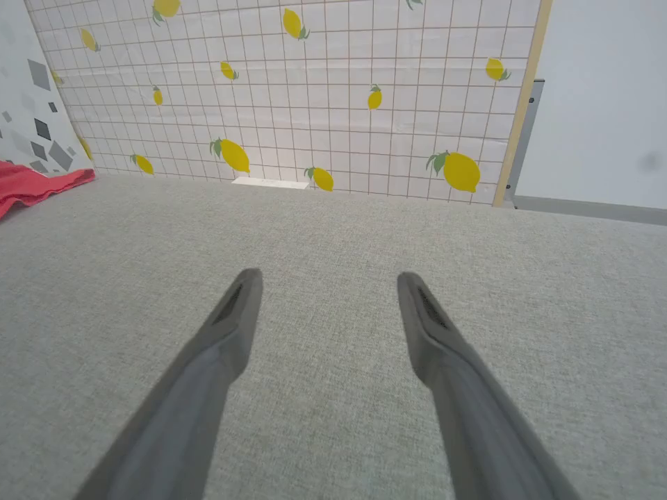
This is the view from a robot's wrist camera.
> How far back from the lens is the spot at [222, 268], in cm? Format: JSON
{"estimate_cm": 23.1}
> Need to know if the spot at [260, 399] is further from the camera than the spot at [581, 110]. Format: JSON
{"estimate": false}
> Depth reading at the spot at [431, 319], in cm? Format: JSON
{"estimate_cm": 9.1}
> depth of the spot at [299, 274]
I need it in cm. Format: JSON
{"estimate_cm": 22.5}
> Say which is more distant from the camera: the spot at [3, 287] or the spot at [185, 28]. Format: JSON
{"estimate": "spot at [185, 28]"}
